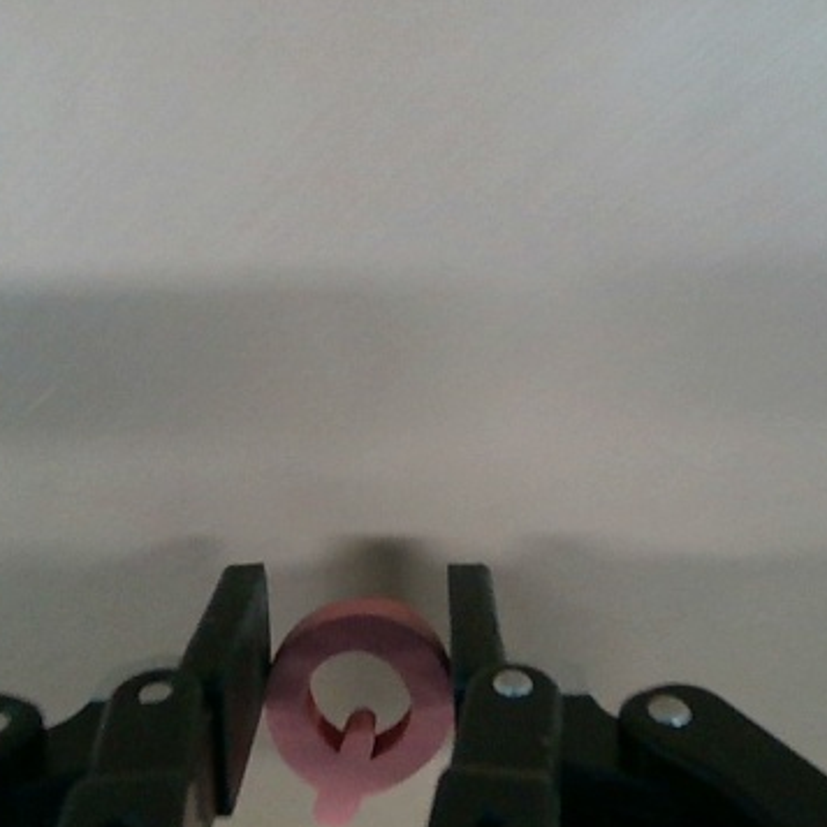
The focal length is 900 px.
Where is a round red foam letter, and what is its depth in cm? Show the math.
Pixel: (355, 721)
Opposite edges: (313, 614), (406, 780)
Size in pixels = √((406 − 313)² + (780 − 614)²) = 190 px
Physical size ≈ 3.3 cm
Depth = focal length × physical size ÷ size in pixels = 900 × 3.3 ÷ 190 = 15.6 cm
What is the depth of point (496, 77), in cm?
17.2
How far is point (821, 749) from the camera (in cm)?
18.1
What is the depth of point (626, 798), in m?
0.104
